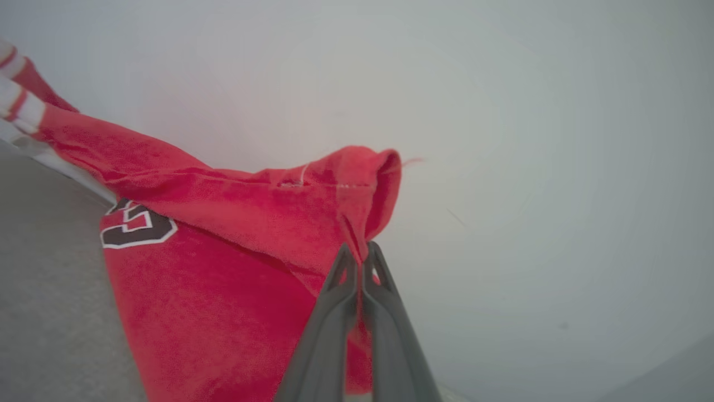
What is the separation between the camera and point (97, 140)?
17.5 cm

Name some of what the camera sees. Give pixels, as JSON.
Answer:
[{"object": "red garment", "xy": [223, 268]}]
